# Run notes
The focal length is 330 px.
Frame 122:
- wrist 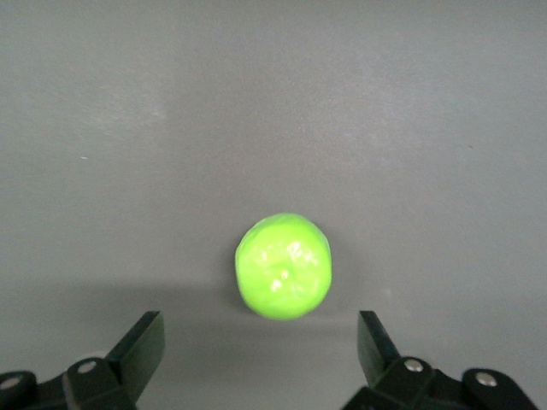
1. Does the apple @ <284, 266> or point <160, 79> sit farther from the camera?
It would be point <160, 79>.
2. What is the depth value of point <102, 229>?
Point <102, 229> sits about 0.290 metres away.
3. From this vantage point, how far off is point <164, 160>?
Depth: 0.289 metres.
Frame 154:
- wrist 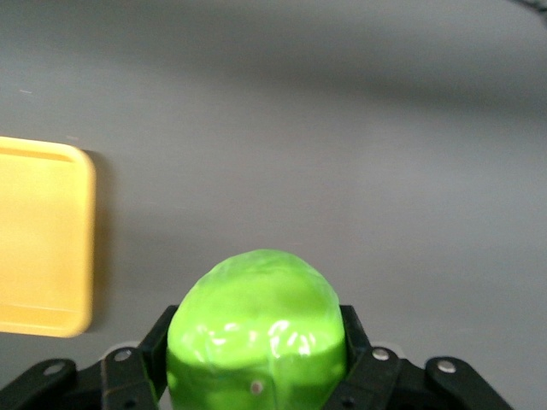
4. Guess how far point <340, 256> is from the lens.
About 0.473 metres from the camera.
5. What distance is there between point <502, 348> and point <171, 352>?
About 0.566 metres.
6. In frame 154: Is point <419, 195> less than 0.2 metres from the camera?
No
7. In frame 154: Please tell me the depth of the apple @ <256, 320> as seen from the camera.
It's 0.113 metres away.
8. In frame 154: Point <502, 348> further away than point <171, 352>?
Yes
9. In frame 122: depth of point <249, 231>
About 0.248 metres.
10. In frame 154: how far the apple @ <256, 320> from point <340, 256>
The distance is about 0.375 metres.
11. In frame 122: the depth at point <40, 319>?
0.292 metres or so.
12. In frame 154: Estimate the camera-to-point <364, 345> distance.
0.117 metres or so.
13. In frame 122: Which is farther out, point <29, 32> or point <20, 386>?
Point <29, 32> is the more distant one.
